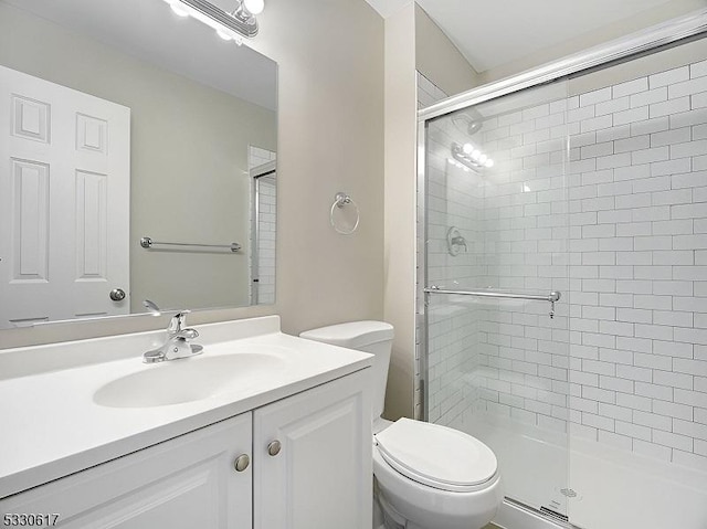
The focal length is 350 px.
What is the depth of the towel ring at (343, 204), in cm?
173.0
